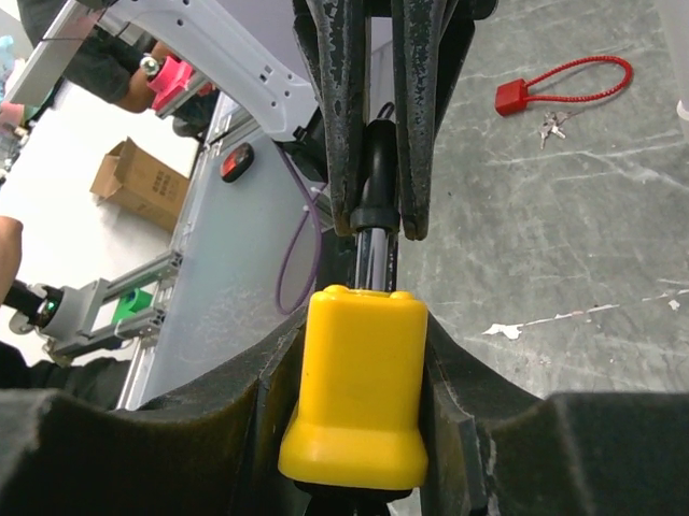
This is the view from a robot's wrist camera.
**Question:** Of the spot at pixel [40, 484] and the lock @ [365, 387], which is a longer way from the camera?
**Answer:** The lock @ [365, 387]

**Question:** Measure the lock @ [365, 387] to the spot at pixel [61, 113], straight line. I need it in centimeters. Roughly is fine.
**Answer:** 334 centimeters

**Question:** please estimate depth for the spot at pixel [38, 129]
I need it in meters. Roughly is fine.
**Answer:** 2.72 meters

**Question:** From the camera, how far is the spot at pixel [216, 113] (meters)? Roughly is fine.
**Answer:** 1.20 meters

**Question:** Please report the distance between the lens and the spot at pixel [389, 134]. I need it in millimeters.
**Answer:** 97 millimeters

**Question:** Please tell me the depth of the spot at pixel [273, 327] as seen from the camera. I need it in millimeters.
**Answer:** 632 millimeters

